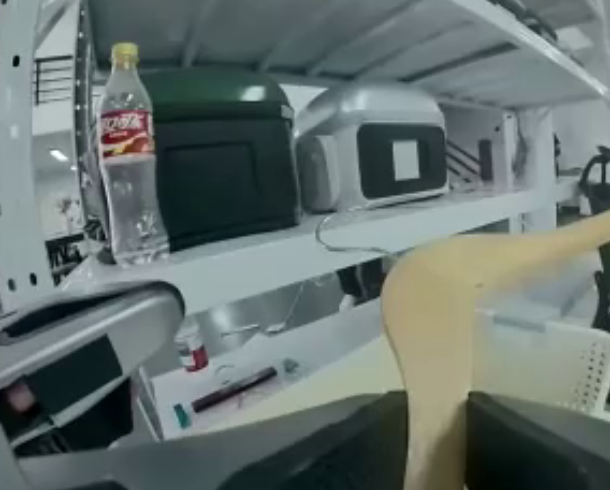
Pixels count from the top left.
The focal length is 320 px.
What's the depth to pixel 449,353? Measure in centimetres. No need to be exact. 11 centimetres
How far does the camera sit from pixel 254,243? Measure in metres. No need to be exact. 0.38 metres
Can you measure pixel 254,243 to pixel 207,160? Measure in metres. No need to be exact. 0.15 metres
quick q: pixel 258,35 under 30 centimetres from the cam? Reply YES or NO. NO
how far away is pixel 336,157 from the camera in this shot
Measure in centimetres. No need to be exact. 60 centimetres
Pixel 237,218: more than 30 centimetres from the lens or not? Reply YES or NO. YES
